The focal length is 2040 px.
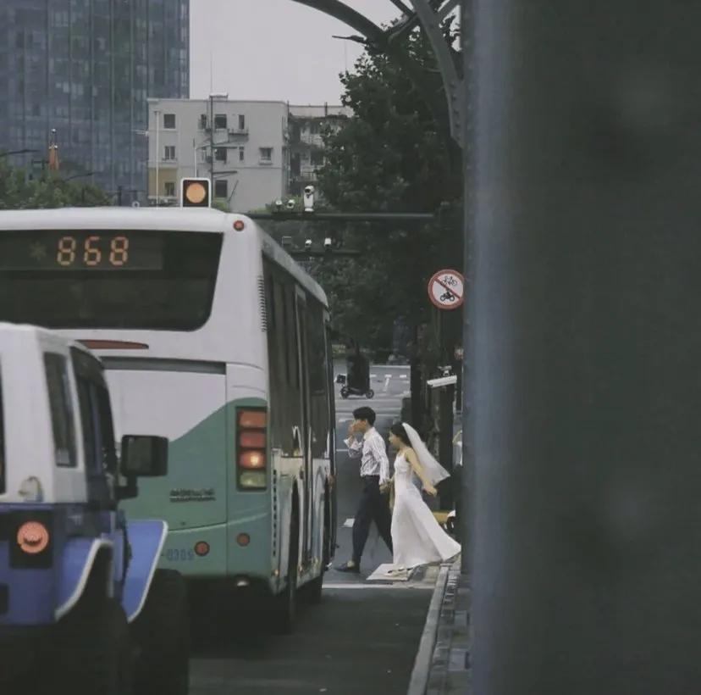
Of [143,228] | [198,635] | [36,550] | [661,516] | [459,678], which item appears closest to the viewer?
[661,516]

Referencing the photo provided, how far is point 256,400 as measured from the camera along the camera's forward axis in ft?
43.3

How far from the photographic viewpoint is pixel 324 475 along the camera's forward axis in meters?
19.1

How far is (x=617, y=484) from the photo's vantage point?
1.41 m

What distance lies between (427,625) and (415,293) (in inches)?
1414

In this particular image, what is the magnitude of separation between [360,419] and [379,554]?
5137mm

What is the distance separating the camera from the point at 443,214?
25.8 metres

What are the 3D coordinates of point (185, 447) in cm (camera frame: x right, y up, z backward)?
(-105, -64, -1305)

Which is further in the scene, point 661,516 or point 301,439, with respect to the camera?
point 301,439

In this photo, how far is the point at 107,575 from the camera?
7645 millimetres

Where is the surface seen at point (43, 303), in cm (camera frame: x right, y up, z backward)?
(-200, 29, -1330)

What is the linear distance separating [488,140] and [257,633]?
47.3ft

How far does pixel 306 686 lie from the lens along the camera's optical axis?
11.9 metres

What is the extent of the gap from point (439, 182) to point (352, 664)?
39008 millimetres

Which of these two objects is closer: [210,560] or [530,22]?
[530,22]

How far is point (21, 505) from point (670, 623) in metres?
5.65

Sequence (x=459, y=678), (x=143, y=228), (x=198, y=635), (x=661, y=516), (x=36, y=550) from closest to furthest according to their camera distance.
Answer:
(x=661, y=516) → (x=36, y=550) → (x=459, y=678) → (x=143, y=228) → (x=198, y=635)

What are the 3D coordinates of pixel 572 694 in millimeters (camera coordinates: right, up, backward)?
(157, -245, -1441)

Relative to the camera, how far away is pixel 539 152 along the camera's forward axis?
4.81 feet

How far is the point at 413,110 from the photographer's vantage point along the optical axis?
51906mm

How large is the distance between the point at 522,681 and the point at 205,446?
1168cm

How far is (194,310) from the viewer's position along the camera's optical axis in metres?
13.2

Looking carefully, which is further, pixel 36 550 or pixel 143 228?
pixel 143 228
